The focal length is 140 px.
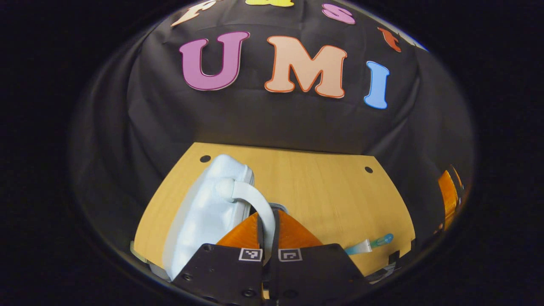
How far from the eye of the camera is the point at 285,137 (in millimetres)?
628

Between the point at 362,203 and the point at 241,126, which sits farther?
the point at 241,126

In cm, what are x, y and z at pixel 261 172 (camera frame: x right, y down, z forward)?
(-4.1, 7.8, 54.4)

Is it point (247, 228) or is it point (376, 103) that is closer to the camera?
point (247, 228)

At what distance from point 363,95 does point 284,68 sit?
382mm

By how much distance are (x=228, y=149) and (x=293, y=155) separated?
31.8 centimetres

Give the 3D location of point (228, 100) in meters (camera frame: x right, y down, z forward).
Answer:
(-0.178, -0.259, 0.498)

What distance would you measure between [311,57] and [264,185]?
58.7cm

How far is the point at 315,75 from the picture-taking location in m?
0.419

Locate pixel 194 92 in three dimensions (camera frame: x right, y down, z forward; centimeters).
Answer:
(-33.5, -31.3, 45.6)

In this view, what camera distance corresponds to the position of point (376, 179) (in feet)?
1.709

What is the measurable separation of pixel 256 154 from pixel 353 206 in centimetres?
49.5

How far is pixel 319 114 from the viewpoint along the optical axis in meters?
0.541

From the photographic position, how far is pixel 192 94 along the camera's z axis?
1.523ft

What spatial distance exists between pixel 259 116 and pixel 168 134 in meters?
0.544

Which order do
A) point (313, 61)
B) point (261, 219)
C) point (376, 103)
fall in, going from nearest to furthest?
point (261, 219) → point (313, 61) → point (376, 103)

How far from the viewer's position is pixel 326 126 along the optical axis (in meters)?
0.578

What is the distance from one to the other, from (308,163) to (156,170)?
961 millimetres

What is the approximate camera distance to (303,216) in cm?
38.8

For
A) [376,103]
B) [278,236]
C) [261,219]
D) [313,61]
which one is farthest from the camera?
[376,103]

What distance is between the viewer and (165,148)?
0.654 meters

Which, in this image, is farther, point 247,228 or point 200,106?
point 200,106

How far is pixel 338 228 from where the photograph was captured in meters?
0.344
